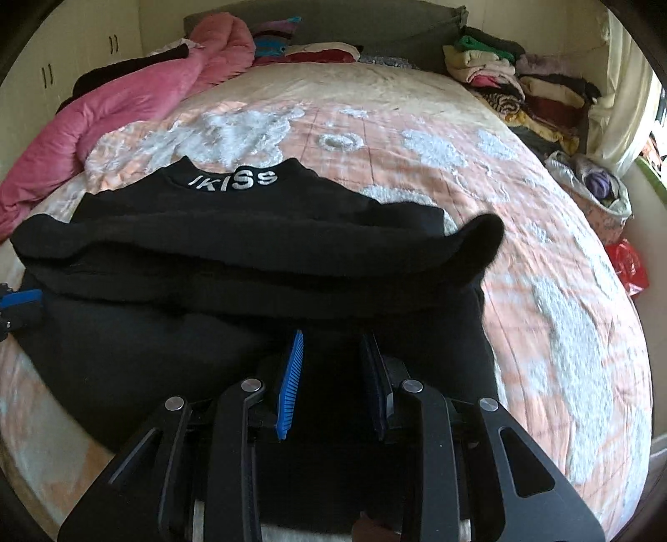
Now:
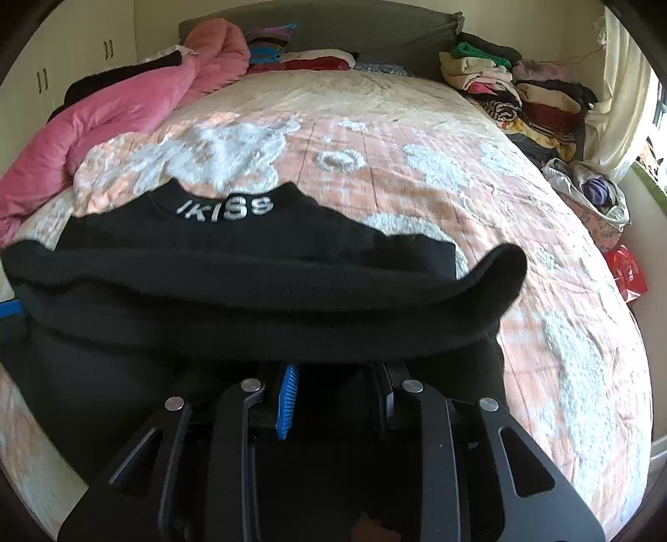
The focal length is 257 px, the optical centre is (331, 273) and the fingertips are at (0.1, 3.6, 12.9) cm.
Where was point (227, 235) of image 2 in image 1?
[235, 202]
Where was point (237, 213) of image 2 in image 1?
[244, 184]
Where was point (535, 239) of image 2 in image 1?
[526, 215]
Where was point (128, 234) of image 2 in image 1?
[142, 205]
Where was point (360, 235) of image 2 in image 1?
[356, 202]
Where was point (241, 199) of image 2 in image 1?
[249, 172]
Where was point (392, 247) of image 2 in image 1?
[385, 210]
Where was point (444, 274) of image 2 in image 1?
[431, 232]
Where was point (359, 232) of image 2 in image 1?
[355, 199]
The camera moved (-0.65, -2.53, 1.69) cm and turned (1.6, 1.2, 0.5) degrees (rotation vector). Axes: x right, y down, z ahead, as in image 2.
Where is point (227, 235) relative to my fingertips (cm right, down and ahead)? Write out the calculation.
In image 1: (235, 202)
Lens distortion: too large to triangulate
Depth by eye: about 18.4 cm
Right of the camera: about -8.0 cm
Down from the camera: about -3.0 cm
Offset = (right, down, depth) - fingertips = (-8.0, -3.0, 18.4) - (0.1, 3.6, 12.9) = (-8.1, -6.6, 5.5) cm
If I closed now, would that point be between the fingertips? no
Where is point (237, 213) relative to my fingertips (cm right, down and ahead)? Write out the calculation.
In image 1: (244, 184)
Lens distortion: too large to triangulate
Depth by eye: about 19.8 cm
Right of the camera: about -7.8 cm
Down from the camera: about -5.0 cm
Offset = (right, down, depth) - fingertips = (-7.8, -5.0, 19.8) - (0.1, 3.6, 12.9) = (-7.9, -8.6, 6.9) cm
If I closed now, would that point be between the fingertips? no
